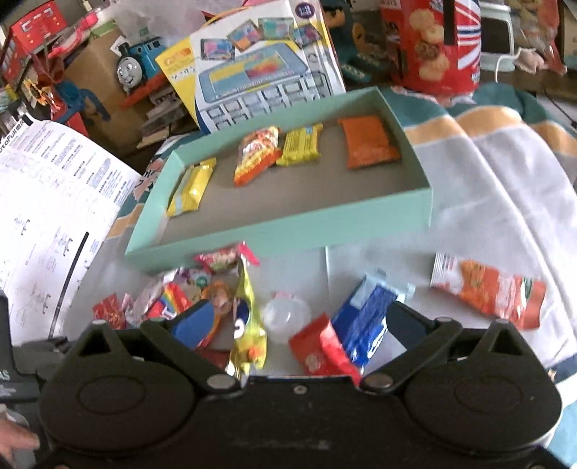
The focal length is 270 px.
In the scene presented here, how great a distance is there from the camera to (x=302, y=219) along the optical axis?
0.835ft

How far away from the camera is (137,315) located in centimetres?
28.4

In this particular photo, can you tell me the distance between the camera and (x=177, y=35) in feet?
1.749

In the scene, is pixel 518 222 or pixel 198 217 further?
pixel 198 217

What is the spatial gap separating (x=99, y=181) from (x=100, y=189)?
22 mm

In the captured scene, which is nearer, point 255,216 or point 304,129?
point 255,216

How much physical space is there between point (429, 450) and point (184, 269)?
0.345m

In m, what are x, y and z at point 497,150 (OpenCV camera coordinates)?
(0.281, -0.124, 0.287)

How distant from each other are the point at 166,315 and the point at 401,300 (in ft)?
0.798

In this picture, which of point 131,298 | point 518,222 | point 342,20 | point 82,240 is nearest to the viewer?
point 518,222

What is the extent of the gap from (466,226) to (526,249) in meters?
0.076

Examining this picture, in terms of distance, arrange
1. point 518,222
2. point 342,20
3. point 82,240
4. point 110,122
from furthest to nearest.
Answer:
point 110,122
point 342,20
point 82,240
point 518,222

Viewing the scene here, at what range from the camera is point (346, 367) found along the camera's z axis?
194mm

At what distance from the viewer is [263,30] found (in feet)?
1.114

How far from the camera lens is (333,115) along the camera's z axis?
40.4 centimetres

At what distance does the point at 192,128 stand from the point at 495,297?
0.727 metres

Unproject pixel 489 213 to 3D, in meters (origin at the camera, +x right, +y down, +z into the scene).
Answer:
(0.213, -0.027, 0.244)

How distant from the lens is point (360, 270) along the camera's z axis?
263 millimetres

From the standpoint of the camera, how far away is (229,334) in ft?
0.866

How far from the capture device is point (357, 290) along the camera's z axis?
0.236 m

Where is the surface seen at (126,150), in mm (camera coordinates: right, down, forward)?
(-595, -298, 745)

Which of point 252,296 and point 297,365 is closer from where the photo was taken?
point 297,365

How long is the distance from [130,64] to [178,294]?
655 millimetres
